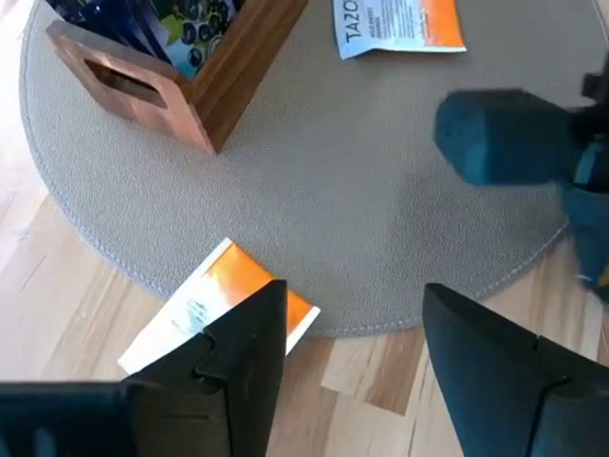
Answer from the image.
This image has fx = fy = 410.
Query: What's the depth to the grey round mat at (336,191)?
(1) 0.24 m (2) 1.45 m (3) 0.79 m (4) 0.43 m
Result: (1) 0.24 m
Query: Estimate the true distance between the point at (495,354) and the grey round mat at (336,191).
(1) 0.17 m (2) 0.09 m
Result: (1) 0.17 m
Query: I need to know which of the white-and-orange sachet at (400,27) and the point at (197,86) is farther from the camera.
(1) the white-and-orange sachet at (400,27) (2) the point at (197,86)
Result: (1) the white-and-orange sachet at (400,27)
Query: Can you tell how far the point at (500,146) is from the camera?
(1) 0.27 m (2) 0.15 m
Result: (2) 0.15 m
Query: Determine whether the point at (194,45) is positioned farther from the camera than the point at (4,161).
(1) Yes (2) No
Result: (2) No
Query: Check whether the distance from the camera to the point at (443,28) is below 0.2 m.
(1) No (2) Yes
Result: (1) No
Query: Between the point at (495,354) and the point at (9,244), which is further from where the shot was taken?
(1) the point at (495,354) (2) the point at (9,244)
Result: (2) the point at (9,244)
